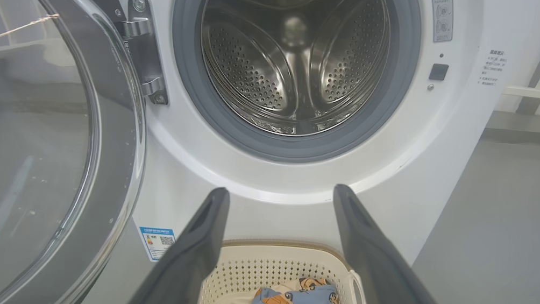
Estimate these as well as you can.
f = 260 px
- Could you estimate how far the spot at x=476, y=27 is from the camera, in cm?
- ~30.1 centimeters
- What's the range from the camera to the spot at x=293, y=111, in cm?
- ~42.6 centimeters
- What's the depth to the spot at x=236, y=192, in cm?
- ~45.9 centimeters
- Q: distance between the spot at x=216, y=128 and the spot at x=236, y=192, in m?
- ~0.119 meters
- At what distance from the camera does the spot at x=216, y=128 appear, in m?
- ~0.411 meters
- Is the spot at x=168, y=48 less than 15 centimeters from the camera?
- No
